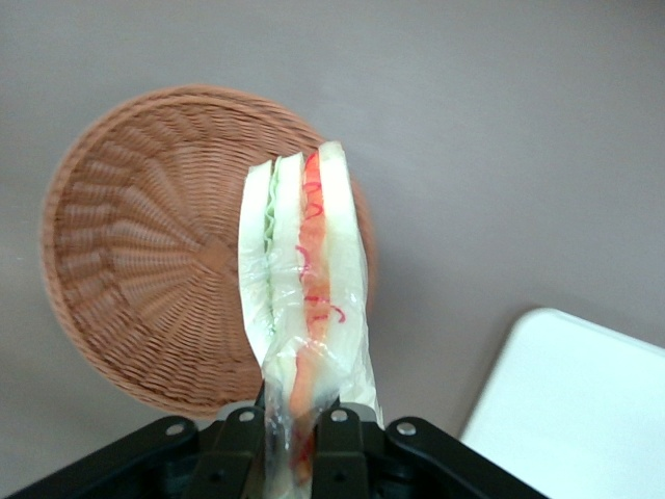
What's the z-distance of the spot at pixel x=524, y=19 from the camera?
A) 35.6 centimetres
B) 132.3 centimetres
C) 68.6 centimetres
A) 35.6 centimetres
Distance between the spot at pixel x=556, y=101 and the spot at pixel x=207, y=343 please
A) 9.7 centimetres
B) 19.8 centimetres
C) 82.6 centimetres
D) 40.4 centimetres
D) 40.4 centimetres
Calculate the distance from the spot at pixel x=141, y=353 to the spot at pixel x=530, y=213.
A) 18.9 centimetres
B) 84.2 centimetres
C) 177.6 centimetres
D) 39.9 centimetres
D) 39.9 centimetres
